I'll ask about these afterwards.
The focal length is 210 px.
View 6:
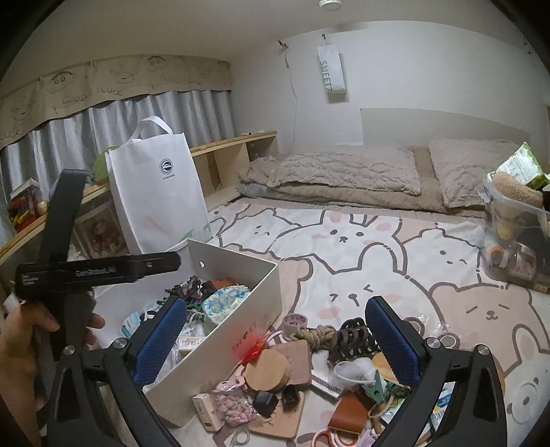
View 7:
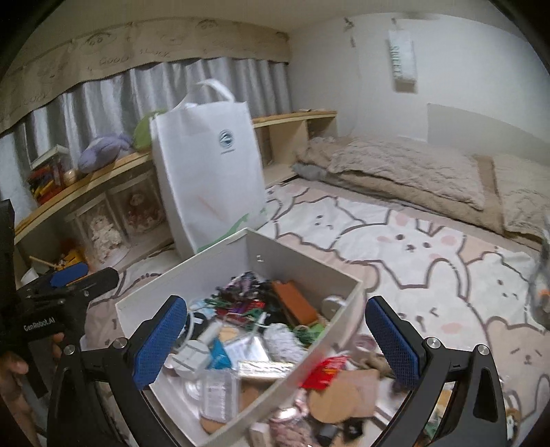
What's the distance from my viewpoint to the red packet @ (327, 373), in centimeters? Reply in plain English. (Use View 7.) That's 24.1 cm.
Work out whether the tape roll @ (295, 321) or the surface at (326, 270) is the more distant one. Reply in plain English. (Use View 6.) The more distant is the surface at (326, 270).
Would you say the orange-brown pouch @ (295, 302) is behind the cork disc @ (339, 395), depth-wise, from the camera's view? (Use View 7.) yes
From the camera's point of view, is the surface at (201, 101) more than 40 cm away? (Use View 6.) yes
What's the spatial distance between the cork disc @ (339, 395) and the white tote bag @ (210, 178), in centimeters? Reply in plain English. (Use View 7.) Somewhere around 46.6 cm.
